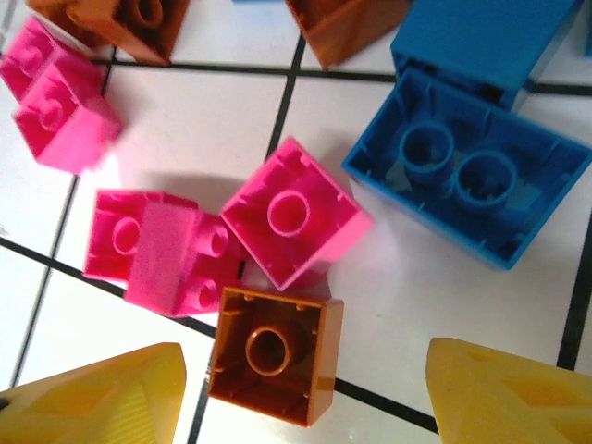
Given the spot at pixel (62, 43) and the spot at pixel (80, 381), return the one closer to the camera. The spot at pixel (80, 381).
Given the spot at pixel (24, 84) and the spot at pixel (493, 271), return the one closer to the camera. The spot at pixel (493, 271).
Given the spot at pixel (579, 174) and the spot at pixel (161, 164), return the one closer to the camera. The spot at pixel (579, 174).
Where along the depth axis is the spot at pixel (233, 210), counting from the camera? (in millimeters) 111 millimeters.
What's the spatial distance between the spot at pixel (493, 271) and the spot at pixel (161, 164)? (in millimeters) 130 millimeters.
